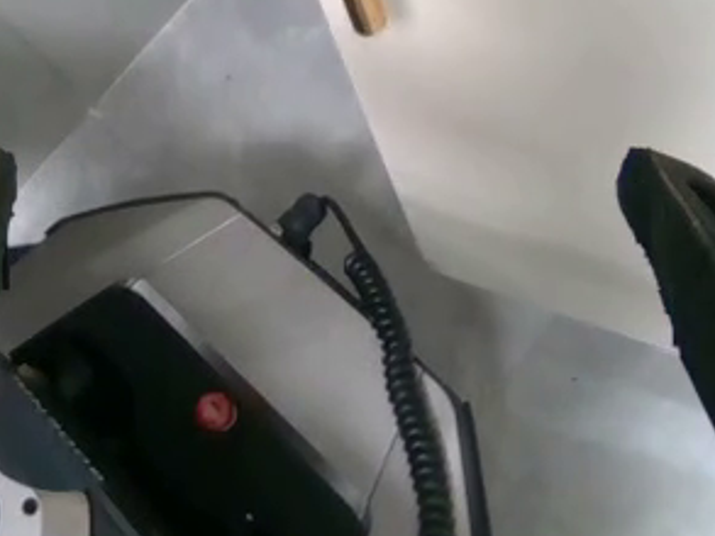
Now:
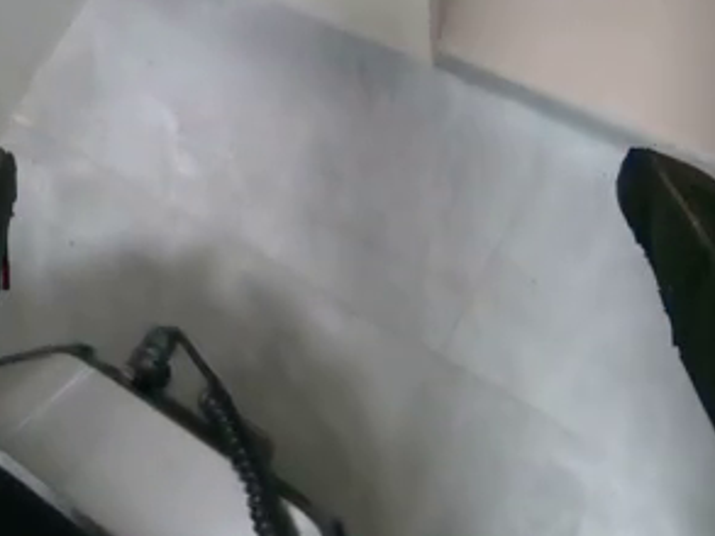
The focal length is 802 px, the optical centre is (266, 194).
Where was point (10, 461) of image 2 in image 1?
[150, 290]
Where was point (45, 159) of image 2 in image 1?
[228, 6]
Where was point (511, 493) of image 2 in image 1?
[658, 415]
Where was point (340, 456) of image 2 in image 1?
[479, 343]
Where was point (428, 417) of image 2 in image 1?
[580, 322]
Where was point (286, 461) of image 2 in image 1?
[423, 338]
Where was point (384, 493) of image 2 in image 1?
[518, 388]
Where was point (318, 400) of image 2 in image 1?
[465, 284]
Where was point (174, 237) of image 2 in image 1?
[344, 99]
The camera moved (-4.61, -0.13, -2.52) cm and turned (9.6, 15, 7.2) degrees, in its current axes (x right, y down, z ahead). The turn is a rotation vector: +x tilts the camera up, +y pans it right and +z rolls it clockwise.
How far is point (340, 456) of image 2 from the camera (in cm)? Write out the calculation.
Match in image 1: (479, 343)
Lens distortion: small
Corrected for the turn = (479, 343) rotated by (-9.6, -15, -7.2) degrees = (294, 464)
Shift in x = 294 - 340 = -46 px
Pixels from centre = 294 - 266 = 28 px
Depth = (focal length · move right - pixels from centre · move ahead) / shift = (802 · (-4.61) - 28 · (-2.52)) / (-46) = (-3697.22 - (-70.56)) / (-46) = -3626.66 / (-46) = 78.8 cm
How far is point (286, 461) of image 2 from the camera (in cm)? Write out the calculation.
Match in image 1: (423, 338)
Lens distortion: small
Corrected for the turn = (423, 338) rotated by (-9.6, -15, -7.2) degrees = (239, 470)
Shift in x = 239 - 286 = -47 px
Pixels from centre = 239 - 266 = -27 px
Depth = (focal length · move right - pixels from centre · move ahead) / shift = (802 · (-4.61) - (-27) · (-2.52)) / (-47) = (-3697.22 - 68.04) / (-47) = -3765.26 / (-47) = 80.1 cm
